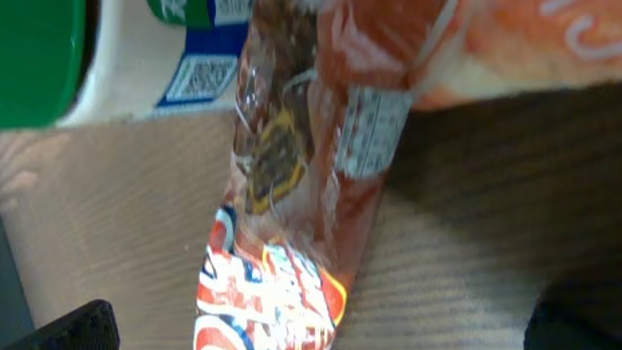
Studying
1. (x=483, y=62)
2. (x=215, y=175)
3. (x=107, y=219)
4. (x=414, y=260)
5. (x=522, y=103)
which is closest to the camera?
(x=483, y=62)

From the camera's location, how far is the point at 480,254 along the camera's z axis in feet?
0.330

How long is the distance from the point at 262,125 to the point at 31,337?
57 mm

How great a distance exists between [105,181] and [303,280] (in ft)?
0.535

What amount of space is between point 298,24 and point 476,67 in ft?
0.106

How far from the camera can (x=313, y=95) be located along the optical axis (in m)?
0.081

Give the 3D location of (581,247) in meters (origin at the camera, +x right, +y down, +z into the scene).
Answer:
(0.054, 0.015, 0.086)

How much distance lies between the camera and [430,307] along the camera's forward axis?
0.112 m

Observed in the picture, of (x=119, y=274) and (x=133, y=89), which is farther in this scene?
(x=119, y=274)

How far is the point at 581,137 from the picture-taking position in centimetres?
8.2

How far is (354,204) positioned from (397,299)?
4.5 centimetres

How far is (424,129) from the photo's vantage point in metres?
0.103

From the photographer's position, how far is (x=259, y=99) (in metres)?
0.092

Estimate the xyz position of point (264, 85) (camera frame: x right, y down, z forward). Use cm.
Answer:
(-0.9, -1.8, 9.0)

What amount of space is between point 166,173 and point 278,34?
117mm

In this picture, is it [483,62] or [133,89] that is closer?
[483,62]

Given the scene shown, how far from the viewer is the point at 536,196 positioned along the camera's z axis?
0.090 meters

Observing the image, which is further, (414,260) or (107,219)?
(107,219)

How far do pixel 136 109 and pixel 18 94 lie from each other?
0.024m

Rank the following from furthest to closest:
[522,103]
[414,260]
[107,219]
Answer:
[107,219], [414,260], [522,103]

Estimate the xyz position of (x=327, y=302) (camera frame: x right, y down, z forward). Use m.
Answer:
(0.004, 0.030, 0.102)

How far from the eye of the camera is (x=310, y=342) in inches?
4.33

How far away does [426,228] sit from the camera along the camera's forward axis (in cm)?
10.8
